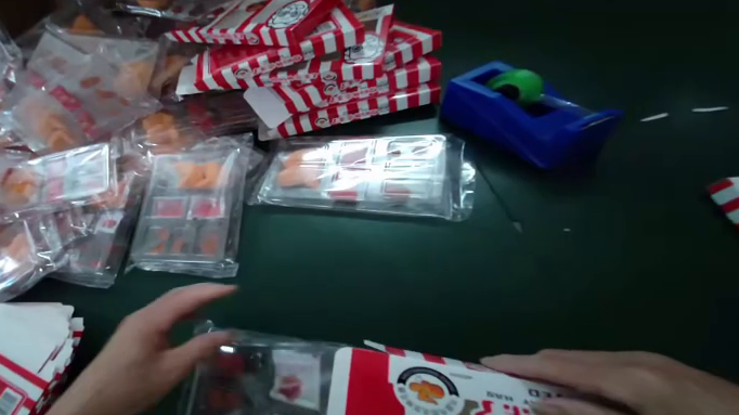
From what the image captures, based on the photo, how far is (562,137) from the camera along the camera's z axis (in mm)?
394

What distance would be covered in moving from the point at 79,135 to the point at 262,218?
352 millimetres

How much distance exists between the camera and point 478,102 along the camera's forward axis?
0.42m

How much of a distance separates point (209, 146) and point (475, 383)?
0.42 m

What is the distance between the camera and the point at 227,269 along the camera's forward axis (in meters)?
0.35

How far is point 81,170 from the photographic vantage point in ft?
1.28

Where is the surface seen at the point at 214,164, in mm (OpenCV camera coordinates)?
(-195, -76, 410)

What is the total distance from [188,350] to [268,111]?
0.42 meters

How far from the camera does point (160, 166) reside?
0.41m

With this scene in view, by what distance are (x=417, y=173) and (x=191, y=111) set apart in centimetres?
35.8

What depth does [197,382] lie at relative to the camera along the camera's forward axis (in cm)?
27.7

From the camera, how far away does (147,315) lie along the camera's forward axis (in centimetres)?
21.2

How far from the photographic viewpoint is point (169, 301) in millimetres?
223

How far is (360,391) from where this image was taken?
0.837 feet

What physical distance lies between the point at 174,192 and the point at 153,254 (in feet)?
0.36

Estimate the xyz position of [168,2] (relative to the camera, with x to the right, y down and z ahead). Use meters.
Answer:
(-0.315, -0.452, 0.485)

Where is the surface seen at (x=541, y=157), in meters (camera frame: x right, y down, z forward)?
(0.151, -0.065, 0.417)
